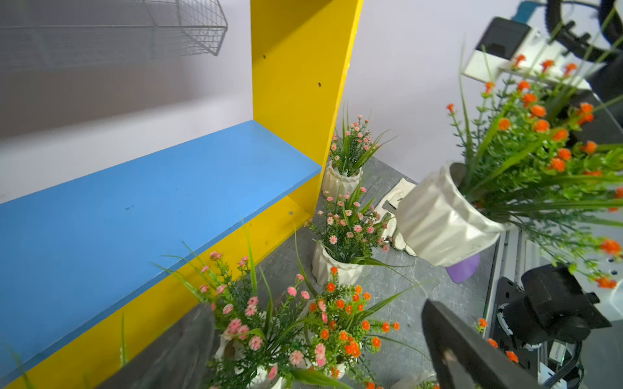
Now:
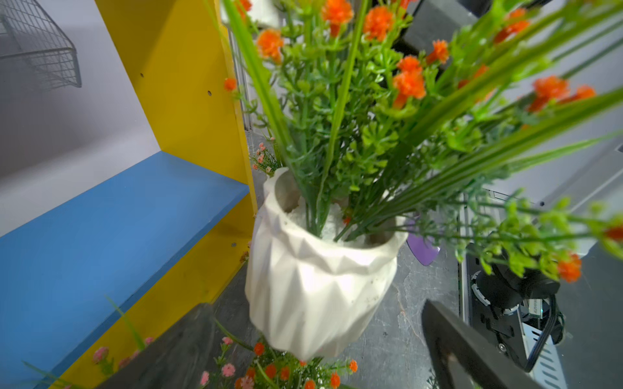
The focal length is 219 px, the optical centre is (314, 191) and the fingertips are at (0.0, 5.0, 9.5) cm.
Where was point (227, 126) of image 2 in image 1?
[323, 115]
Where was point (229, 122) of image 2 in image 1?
[327, 112]
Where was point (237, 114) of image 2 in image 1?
[336, 107]
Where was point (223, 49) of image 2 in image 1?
[346, 53]
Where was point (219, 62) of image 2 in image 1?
[341, 63]
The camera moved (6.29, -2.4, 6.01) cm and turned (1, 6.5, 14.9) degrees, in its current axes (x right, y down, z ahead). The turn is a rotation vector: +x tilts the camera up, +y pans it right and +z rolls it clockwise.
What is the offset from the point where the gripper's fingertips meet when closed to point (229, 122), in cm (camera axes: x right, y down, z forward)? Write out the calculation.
Same point in image 1: (327, 112)
Lens distortion: small
With the camera's turn undone = (327, 112) rotated by (-1, -6.5, -14.9) degrees = (282, 118)
Disparity in x = 282 - 229 = 53 px
Pixels from centre = 282 - 314 = -32 px
Depth = (focal length · move right - pixels from centre · move ahead) / disparity = (219 · 6.29 - (-32) · 6.01) / 53 = (1377.51 - (-192.32)) / 53 = 1569.83 / 53 = 29.6 cm
Right of the camera ≈ -11.5 cm
Down from the camera ≈ -8.8 cm
From the fingertips = (right, down, depth) - fingertips = (-11.5, -8.8, 29.6) - (0.0, 5.0, 9.5) = (-11.5, -13.8, 20.1) cm
Would the fingertips close on that exact spot? no
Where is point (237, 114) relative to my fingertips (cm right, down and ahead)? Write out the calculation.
Same point in image 1: (336, 107)
Lens distortion: small
With the camera's turn undone = (336, 107) rotated by (-1, -6.5, -14.9) degrees = (290, 112)
Disparity in x = 290 - 237 = 53 px
Pixels from centre = 290 - 314 = -24 px
Depth = (focal length · move right - pixels from centre · move ahead) / disparity = (219 · 6.29 - (-24) · 6.01) / 53 = (1377.51 - (-144.24)) / 53 = 1521.75 / 53 = 28.7 cm
Right of the camera ≈ -10.1 cm
Down from the camera ≈ -9.5 cm
From the fingertips = (right, down, depth) - fingertips = (-10.1, -9.5, 28.7) - (0.0, 5.0, 9.5) = (-10.1, -14.5, 19.2) cm
Would the fingertips close on that exact spot? no
